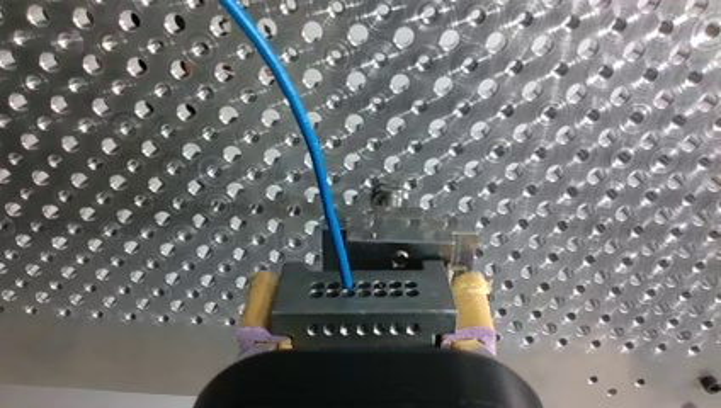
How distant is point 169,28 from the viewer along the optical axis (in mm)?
226

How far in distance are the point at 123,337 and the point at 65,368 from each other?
0.05m

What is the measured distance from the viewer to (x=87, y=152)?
0.26 metres

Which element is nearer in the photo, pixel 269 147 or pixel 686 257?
pixel 269 147

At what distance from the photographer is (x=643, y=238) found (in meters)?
0.27

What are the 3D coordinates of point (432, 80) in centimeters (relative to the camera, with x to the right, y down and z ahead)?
(3.2, -6.2, 23.2)

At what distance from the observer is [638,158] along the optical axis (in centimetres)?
24.7

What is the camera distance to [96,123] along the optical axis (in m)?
0.25

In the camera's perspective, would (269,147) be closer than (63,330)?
Yes

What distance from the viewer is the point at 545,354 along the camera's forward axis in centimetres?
31.2

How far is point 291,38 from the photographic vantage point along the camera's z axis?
0.23 m

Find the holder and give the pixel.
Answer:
(400, 233)

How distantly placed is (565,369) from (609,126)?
15.7 cm

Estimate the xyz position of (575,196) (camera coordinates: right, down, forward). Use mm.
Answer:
(107, -11, 258)

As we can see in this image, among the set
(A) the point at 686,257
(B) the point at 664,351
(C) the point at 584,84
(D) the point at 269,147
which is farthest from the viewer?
(B) the point at 664,351

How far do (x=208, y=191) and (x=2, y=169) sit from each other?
106 mm

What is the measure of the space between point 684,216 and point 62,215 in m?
0.33

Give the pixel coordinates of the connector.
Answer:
(361, 300)

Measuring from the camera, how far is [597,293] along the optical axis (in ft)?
0.94
